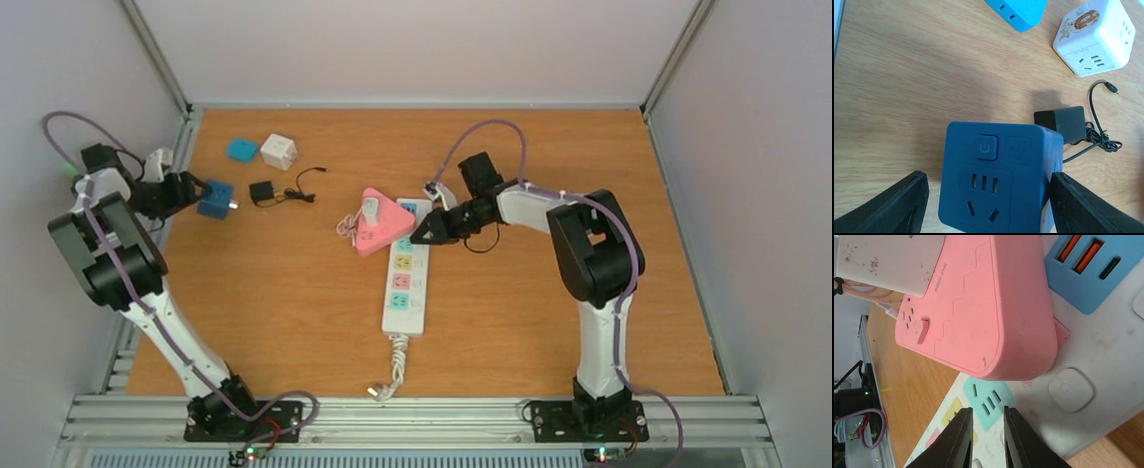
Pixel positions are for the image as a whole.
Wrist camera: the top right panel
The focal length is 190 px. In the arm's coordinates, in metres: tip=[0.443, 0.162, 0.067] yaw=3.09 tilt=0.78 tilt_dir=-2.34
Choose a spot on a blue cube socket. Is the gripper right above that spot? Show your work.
Blue cube socket: pixel (998, 170)
Where the gripper would land: (988, 182)
Gap right in the picture ~ -0.001 m
Gap up in the picture ~ 0.008 m
Picture right, in the arm's axes = (cos(yaw), sin(yaw)) = (cos(3.09), sin(3.09)) = (-0.999, 0.052)
Picture up, in the arm's axes = (-sin(yaw), cos(yaw)) = (-0.052, -0.999)
Move = gap right * picture right + gap up * picture up = -0.001 * (-0.999, 0.052) + 0.008 * (-0.052, -0.999) = (0.001, -0.008) m
Goal = tip + move = (0.443, 0.162) + (0.001, -0.008) = (0.444, 0.154) m
Length of the move = sqrt(0.001**2 + (-0.008)**2) = 0.008 m
Lined up (within 0.02 m)? 0.008 < 0.02, so yes
